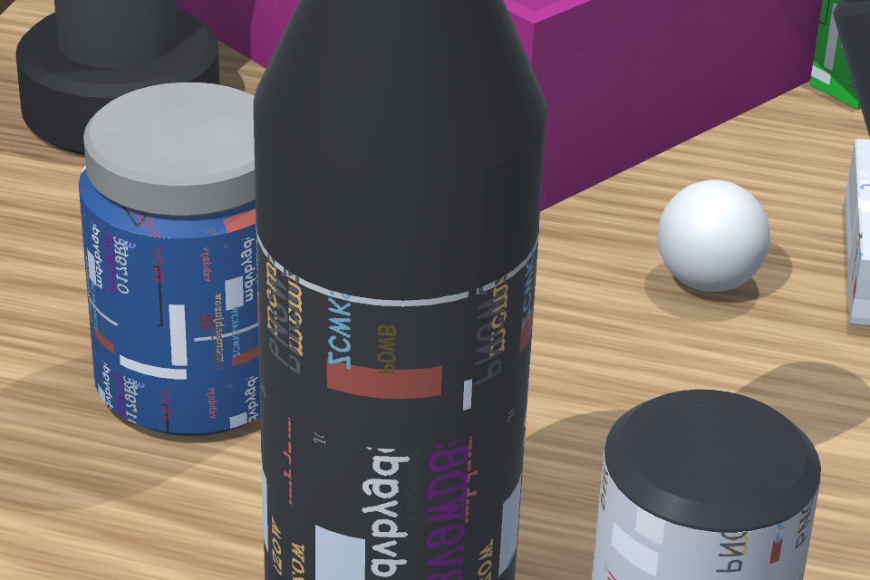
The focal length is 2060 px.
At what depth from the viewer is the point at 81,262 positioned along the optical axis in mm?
800

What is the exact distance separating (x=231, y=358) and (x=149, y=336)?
29 mm

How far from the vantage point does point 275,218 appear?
52.8cm

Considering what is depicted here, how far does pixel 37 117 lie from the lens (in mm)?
864

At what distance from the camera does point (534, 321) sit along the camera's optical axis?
0.78 meters

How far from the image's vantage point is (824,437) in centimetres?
72.3

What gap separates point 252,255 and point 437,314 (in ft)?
0.53

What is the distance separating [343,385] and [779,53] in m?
0.43

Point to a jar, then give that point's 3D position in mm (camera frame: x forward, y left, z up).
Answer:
[173,257], at (664, 84, 10)

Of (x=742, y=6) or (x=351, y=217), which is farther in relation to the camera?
(x=742, y=6)

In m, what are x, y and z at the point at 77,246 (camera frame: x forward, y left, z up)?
(0.809, 0.140, 0.017)

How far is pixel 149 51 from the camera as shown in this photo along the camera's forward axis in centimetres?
85.8

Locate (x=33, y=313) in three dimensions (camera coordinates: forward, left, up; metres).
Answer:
(0.771, 0.150, -0.009)

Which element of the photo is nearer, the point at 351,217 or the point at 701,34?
the point at 351,217

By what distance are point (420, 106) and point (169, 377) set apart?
22.3 cm

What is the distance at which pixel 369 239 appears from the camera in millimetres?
513

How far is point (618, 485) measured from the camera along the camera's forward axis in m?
0.50
